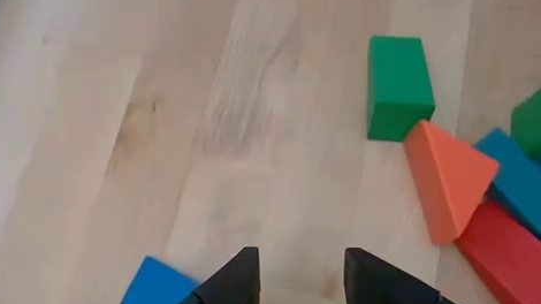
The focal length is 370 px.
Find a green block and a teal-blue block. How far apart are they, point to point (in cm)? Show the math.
Green block: at (399, 86), depth ≈ 19.0 cm
Teal-blue block: at (525, 191), depth ≈ 18.1 cm
Offset across the image ≈ 8.0 cm
Depth offset = 19.0 − 18.1 = 0.9 cm
Total distance = √(offset across the image² + depth offset²) = √(8.0² + 0.9²) = 8.1 cm
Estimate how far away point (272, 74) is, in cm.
21.7
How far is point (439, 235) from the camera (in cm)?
18.2
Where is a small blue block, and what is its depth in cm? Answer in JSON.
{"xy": [159, 288], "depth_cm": 18.5}
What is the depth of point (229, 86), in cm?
21.7
